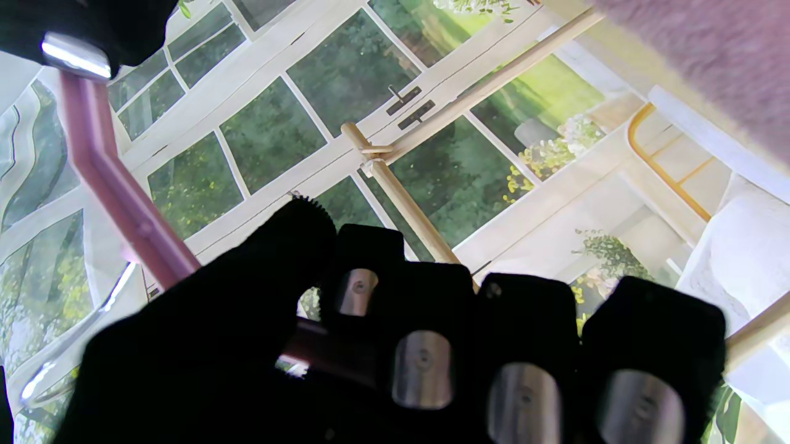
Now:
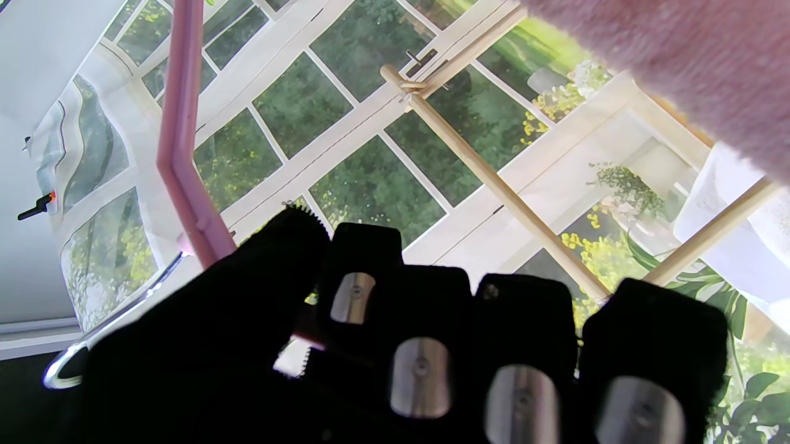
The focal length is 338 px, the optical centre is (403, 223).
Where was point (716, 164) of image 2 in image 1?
[712, 241]
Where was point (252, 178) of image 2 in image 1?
[208, 212]
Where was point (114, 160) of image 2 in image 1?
[65, 176]
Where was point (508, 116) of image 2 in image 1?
[492, 168]
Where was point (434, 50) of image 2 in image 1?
[418, 88]
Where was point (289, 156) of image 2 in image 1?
[251, 191]
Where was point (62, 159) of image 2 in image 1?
[10, 170]
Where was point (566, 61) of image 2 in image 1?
[557, 114]
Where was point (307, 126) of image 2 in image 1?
[274, 159]
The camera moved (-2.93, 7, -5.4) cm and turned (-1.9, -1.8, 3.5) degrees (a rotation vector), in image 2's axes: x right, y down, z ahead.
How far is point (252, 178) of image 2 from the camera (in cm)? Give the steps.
Match in image 1: (208, 212)
Lens distortion: small
With the camera's turn undone = (208, 212) rotated by (1.9, 1.8, -3.5) degrees = (221, 212)
Parallax in y = 212 - 178 = 34 px
Pixels from centre = 212 - 223 = -11 px
Depth = (focal length · move down - pixels from centre · move ahead) / parallax = (338 · 7 - (-11) · (-5.4)) / 34 = (2366 - 59.4) / 34 = 2306.6 / 34 = 67.8 cm
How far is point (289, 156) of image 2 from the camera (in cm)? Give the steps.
Match in image 1: (251, 191)
Lens distortion: small
With the camera's turn undone = (251, 191) rotated by (1.9, 1.8, -3.5) degrees = (261, 189)
Parallax in y = 189 - 156 = 33 px
Pixels from centre = 189 - 223 = -34 px
Depth = (focal length · move down - pixels from centre · move ahead) / parallax = (338 · 7 - (-34) · (-5.4)) / 33 = (2366 - 183.6) / 33 = 2182.4 / 33 = 66.1 cm
